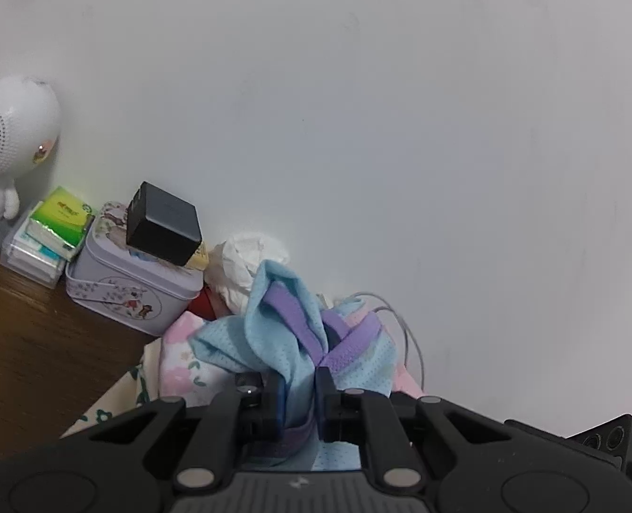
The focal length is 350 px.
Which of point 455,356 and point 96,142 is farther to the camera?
point 455,356

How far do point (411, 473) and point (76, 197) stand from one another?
0.331m

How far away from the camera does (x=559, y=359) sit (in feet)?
2.460

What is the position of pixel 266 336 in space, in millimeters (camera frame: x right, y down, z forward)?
(-19, 31, 133)

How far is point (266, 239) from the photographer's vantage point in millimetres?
359

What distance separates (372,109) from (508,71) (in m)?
0.183

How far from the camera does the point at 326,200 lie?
358 mm

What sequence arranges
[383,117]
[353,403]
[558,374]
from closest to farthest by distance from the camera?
[353,403]
[383,117]
[558,374]

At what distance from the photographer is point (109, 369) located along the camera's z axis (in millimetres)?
211

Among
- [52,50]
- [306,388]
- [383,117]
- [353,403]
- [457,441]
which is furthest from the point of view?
[383,117]

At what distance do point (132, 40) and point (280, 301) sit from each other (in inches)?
9.75

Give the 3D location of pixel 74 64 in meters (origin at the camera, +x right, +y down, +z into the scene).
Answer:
(-0.194, -0.166, 0.208)

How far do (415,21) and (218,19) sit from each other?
17.6 cm

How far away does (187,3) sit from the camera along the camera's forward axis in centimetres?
21.4

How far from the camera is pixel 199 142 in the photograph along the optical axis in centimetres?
28.8

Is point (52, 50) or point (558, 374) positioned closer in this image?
point (52, 50)

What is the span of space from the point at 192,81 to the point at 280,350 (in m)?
0.239

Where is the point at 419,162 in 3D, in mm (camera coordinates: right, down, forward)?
(111, -103, 362)

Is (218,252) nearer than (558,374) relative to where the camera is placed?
Yes

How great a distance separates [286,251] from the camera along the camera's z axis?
37.7 centimetres

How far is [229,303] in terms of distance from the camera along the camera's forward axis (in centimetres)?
31.1

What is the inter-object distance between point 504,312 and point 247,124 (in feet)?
1.701

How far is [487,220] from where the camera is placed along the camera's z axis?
0.439 meters
